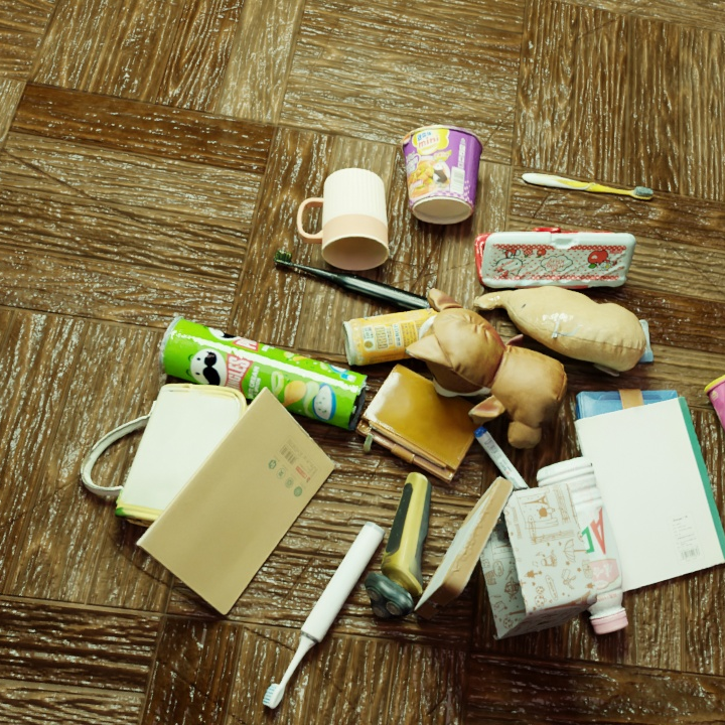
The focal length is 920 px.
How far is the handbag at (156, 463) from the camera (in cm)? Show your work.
Opposite edges: (225, 386), (117, 515)
Physical span ≈ 19.0 cm
Span in pixels = sqrt((225 - 117)^2 + (515 - 386)^2) = 168 px
Distance = focal length * physical span / span in pixels = 920 * 19.0 / 168 = 104.0 cm
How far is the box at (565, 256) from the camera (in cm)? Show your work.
Opposite edges: (475, 259), (632, 259)
Physical span ≈ 20.6 cm
Span in pixels = 632 - 475 = 157 px
Distance = focal length * physical span / span in pixels = 920 * 20.6 / 157 = 120.7 cm
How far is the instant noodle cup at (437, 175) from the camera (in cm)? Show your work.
Opposite edges: (440, 124), (440, 224)
Physical span ≈ 13.3 cm
Span in pixels = 224 - 124 = 100 px
Distance = focal length * physical span / span in pixels = 920 * 13.3 / 100 = 122.4 cm
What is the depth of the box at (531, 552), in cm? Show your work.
Opposite edges: (420, 598), (595, 598)
Physical span ≈ 18.7 cm
Span in pixels = 595 - 420 = 175 px
Distance = focal length * physical span / span in pixels = 920 * 18.7 / 175 = 98.3 cm
